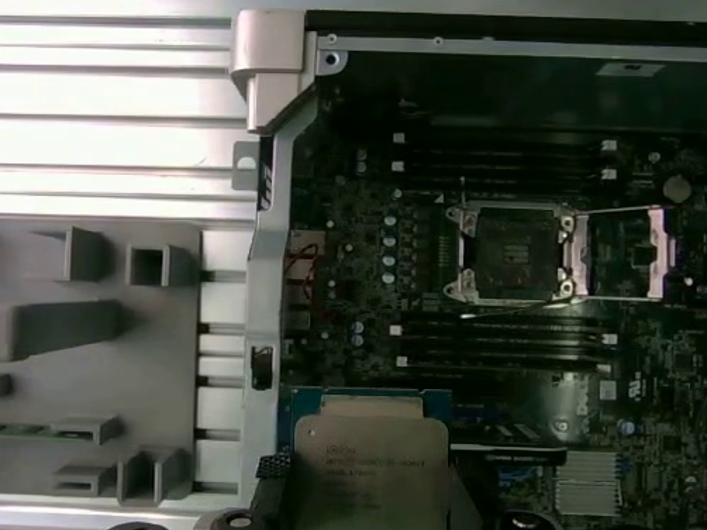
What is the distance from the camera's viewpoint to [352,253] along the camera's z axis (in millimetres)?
404

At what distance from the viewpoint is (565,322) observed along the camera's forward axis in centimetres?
40.2

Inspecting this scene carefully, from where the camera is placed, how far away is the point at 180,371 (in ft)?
1.368

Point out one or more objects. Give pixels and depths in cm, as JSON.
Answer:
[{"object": "cpu", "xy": [368, 487], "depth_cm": 15.3}]

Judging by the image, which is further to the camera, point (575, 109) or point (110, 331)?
point (110, 331)

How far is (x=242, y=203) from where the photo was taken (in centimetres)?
42.8

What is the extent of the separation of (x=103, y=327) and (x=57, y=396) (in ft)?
0.233

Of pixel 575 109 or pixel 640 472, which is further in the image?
pixel 640 472

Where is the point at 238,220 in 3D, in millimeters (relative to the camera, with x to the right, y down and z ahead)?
(-88, -34, 427)

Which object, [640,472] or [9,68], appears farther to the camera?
[9,68]

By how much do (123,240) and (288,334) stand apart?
0.151m

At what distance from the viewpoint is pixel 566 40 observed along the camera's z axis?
0.854 feet

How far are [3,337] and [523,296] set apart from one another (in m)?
0.324

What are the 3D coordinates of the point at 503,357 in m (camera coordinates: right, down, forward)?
(0.106, 0.065, 0.401)

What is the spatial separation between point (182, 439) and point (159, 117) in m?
0.247

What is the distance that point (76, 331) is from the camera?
35.7 cm

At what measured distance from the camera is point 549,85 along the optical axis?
311 millimetres

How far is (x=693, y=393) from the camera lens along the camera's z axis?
40.3 centimetres
